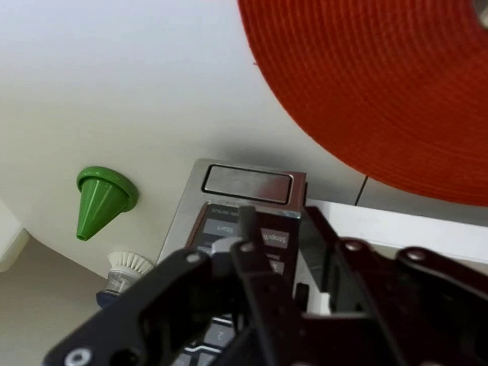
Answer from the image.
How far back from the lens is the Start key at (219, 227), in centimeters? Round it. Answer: 26 centimeters from the camera.
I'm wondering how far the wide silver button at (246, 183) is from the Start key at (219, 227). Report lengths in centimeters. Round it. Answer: 4 centimeters
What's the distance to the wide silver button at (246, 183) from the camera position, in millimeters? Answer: The camera is 281 millimeters from the wide silver button at (246, 183).
